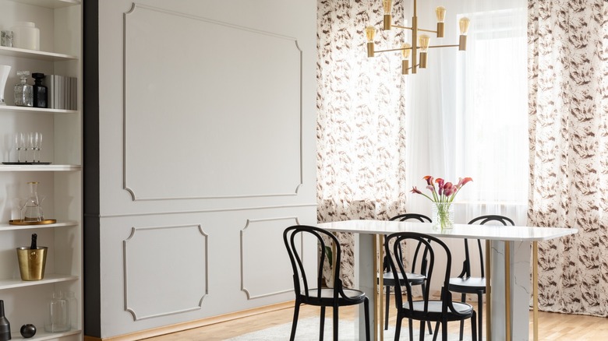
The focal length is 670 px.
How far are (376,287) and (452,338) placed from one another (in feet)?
2.71

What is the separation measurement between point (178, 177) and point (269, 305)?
1488 millimetres

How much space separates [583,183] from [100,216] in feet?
12.7

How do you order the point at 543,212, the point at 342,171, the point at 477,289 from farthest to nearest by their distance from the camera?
the point at 342,171 > the point at 543,212 > the point at 477,289

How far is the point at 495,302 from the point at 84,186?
282cm

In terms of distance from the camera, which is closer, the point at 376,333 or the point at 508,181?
the point at 376,333

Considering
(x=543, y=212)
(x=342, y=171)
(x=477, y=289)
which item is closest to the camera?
(x=477, y=289)

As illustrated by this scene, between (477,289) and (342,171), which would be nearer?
(477,289)

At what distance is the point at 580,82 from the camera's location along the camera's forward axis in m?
5.62

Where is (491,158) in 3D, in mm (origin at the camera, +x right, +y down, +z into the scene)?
(1689, -109, 6047)

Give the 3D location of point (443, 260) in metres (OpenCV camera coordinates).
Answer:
(1.33, 0.86, 6.39)

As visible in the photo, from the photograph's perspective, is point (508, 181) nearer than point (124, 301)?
No

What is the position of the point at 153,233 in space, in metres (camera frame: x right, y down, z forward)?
(-1.10, 0.46, 4.90)

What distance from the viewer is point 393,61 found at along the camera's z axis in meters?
6.65

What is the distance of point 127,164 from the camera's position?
15.6 ft

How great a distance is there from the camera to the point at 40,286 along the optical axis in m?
4.59

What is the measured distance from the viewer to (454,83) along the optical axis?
20.5ft

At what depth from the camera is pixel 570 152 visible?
566cm

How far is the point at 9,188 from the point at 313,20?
318 centimetres

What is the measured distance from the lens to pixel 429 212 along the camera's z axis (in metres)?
6.45

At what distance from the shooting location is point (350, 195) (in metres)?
7.00

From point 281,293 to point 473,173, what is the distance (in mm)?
2058

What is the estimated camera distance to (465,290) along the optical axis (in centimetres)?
440
